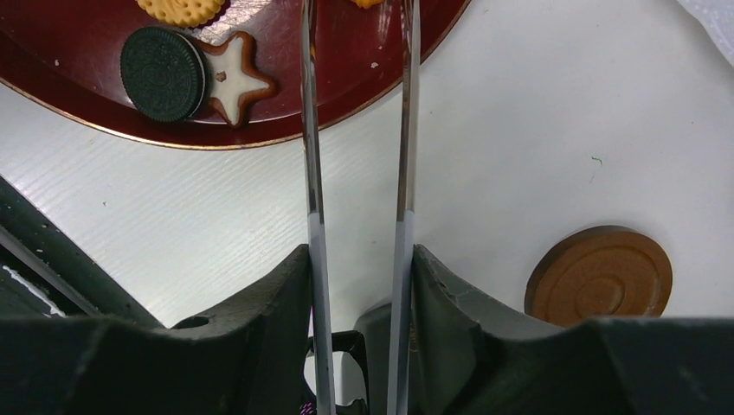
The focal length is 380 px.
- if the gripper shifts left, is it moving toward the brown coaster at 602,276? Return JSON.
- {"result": false}
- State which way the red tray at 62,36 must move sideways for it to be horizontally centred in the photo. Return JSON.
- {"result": "right"}
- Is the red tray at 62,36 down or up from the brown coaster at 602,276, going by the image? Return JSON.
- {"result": "up"}
